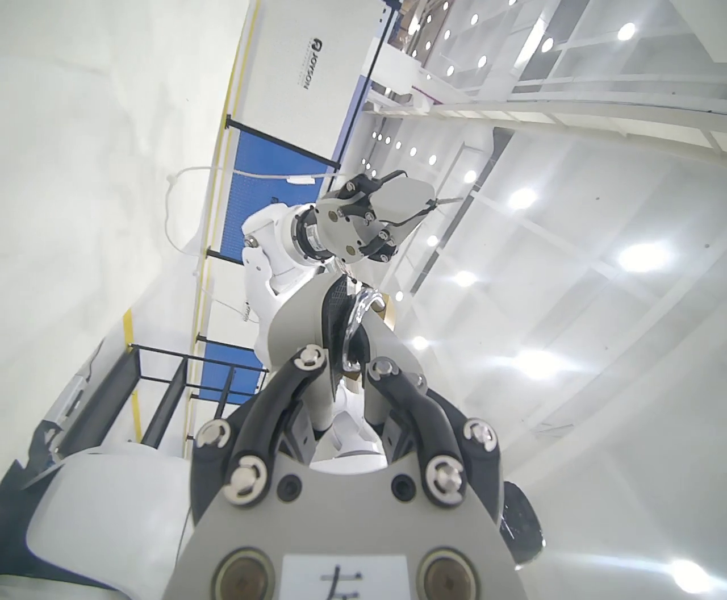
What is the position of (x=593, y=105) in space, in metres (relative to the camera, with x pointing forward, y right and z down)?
(4.625, 4.496, -3.637)

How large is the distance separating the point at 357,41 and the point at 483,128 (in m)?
6.932

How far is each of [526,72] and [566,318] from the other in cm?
609.1

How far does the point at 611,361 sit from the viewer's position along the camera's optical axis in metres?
4.643

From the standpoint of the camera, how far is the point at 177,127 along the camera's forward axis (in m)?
0.336

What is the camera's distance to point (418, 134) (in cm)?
944.6

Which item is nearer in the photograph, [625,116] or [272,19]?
[272,19]

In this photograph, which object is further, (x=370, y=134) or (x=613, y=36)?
(x=370, y=134)

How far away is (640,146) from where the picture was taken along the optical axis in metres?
4.477

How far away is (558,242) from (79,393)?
7467 mm

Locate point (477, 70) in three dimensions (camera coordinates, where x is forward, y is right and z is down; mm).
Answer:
(7299, 3542, -6524)

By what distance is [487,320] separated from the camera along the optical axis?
680.7 cm

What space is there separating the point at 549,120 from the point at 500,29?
347.2 centimetres

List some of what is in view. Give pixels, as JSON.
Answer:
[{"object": "thin key", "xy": [453, 200]}]

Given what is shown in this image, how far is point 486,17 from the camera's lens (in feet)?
22.968

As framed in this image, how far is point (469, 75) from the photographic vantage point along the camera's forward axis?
7.559 m

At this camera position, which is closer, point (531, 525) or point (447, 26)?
point (531, 525)

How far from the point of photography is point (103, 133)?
0.679ft
